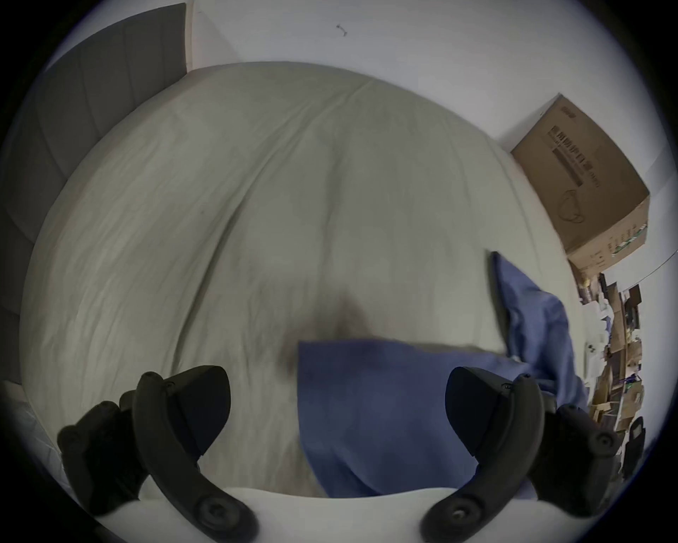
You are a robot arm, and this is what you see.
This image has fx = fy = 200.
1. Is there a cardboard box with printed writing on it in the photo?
Yes, a cardboard box with printed writing is visible.
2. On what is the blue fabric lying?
On a bed-like surface with a pale cover
3. Would you say the spot at pixel (259, 151) lies more than 10 cm from where the camera is? Reply YES or NO.
YES
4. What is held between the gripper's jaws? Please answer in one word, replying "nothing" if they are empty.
Nothing
5. How much farther into the scene does the spot at pixel (458, 340) lie than the spot at pixel (262, 342) (centimetres)?
3.5 cm
6. Range to the spot at pixel (424, 121) (centimetres)?
37.1 cm
7. Please tell me whether the spot at (384, 422) or the spot at pixel (242, 142) is farther from the camera.
The spot at pixel (242, 142)
